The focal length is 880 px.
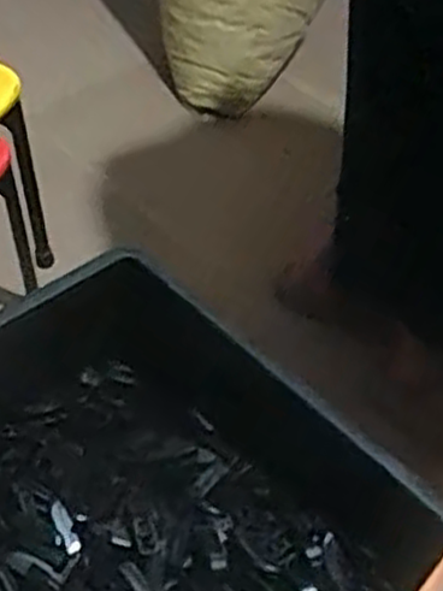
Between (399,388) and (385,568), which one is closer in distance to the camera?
(385,568)

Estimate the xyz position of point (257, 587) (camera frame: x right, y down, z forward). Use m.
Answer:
(0.029, 0.253, 0.812)

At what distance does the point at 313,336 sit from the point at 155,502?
54.5 centimetres

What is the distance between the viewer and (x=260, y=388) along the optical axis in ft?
2.909

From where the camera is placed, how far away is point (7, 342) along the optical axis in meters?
0.999

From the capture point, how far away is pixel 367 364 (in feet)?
4.326

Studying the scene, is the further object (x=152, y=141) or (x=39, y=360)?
(x=152, y=141)

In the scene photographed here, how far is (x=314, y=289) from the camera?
1375 millimetres

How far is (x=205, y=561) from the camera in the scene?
820mm

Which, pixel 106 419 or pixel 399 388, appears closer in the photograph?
pixel 106 419

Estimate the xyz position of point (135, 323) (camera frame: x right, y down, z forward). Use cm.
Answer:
(-9.5, 3.0, 97.1)

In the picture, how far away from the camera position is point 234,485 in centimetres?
88.3

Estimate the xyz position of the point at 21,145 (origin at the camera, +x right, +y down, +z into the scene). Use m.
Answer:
(-0.250, -0.187, 1.073)

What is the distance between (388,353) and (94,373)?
486 millimetres

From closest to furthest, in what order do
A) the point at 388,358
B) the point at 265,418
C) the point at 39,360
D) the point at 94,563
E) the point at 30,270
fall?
the point at 94,563 → the point at 265,418 → the point at 39,360 → the point at 30,270 → the point at 388,358

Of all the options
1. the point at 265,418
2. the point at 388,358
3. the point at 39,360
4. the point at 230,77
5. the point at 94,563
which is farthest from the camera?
the point at 230,77

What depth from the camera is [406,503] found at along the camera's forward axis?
32.72 inches

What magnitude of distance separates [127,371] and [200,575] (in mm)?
259

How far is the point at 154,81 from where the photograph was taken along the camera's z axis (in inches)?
70.11

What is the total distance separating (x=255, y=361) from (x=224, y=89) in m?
0.915

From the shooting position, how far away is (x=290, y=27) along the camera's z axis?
1.700 metres

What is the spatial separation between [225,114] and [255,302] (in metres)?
0.445

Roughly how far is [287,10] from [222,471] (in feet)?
3.416
